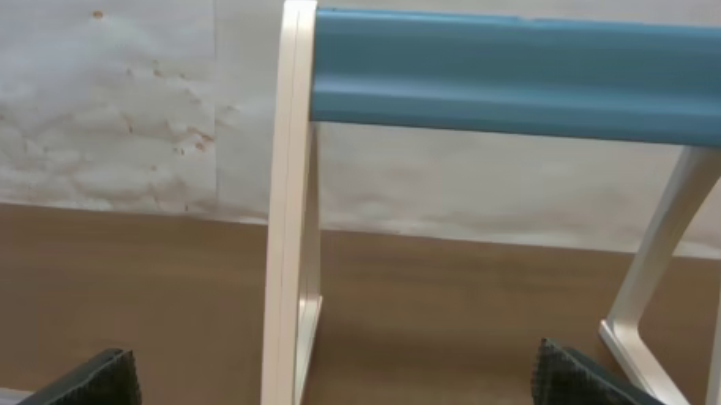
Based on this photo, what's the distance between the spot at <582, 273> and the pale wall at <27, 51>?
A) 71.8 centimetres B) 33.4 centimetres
A
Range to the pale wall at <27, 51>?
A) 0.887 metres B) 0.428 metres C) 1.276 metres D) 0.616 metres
D
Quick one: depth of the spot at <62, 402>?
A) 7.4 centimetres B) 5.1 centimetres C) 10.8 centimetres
A
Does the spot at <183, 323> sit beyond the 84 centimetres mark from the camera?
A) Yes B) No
B
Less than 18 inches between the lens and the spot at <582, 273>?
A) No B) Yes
A
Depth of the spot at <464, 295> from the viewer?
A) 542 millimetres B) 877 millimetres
A
